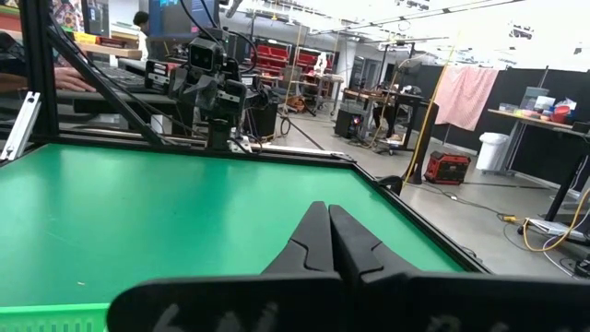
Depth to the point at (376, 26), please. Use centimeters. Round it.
546 cm
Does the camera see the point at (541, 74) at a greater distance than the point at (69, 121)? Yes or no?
yes
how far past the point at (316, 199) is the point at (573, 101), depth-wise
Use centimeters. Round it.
319 cm
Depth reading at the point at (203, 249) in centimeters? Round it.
40 cm
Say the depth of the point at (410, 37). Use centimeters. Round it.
546 cm
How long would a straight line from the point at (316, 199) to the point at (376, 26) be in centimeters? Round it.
568 cm
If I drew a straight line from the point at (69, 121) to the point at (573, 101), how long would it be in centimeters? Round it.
517 cm
